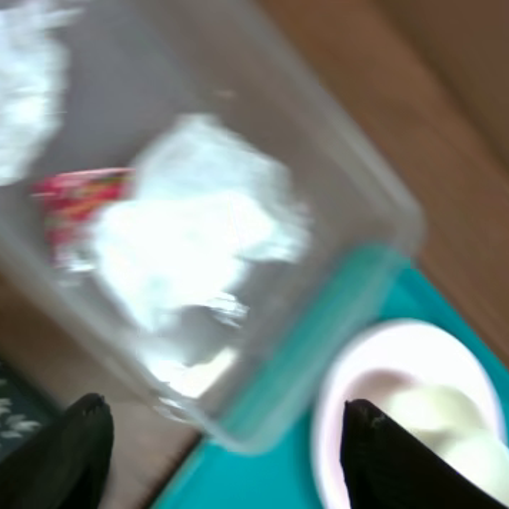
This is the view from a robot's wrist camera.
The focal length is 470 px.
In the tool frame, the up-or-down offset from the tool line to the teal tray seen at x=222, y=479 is 208 mm down.
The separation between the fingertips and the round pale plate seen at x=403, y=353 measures 323 mm.
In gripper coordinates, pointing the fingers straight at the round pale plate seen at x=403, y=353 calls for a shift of 144 mm to the right and 170 mm down.
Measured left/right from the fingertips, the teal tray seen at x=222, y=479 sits 4 mm to the left.
